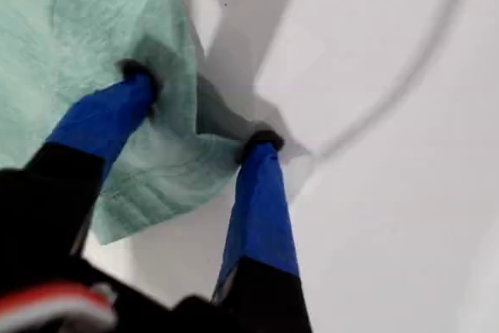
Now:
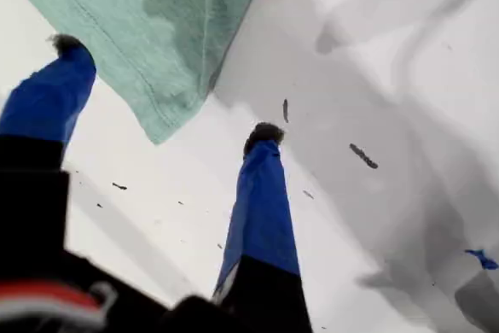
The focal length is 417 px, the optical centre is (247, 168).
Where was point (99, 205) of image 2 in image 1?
out of view
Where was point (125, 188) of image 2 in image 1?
out of view
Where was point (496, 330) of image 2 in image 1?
out of view
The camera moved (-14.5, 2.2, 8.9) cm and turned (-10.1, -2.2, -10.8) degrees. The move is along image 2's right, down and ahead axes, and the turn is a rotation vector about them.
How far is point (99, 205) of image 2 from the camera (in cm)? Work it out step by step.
Same point in image 1: out of view, so can't triangulate
Depth ≈ 28.1 cm
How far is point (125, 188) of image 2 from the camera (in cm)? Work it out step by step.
Same point in image 1: out of view, so can't triangulate
Depth ≈ 26.1 cm
